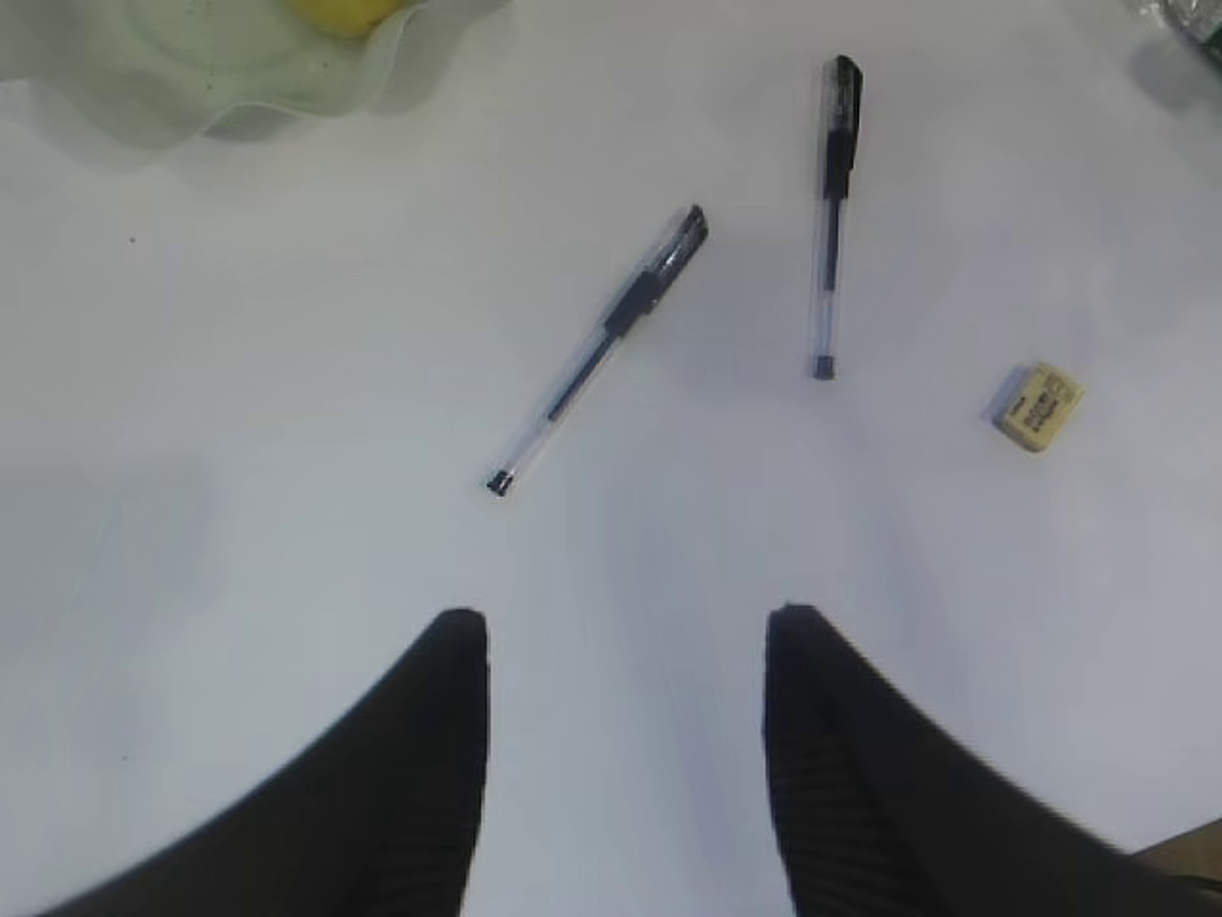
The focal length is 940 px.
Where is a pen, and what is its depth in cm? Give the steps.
Location: (842, 85)
Opposite edges: (818, 377), (845, 57)
Span in pixels = sqrt((845 - 818)**2 + (377 - 57)**2) = 321 px
True span ~ 14.9 cm
Depth = focal length * true span / span in pixels = 940 * 14.9 / 321 = 43.6 cm
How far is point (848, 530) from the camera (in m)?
0.389
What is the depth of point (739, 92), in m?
0.426
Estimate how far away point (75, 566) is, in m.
0.355
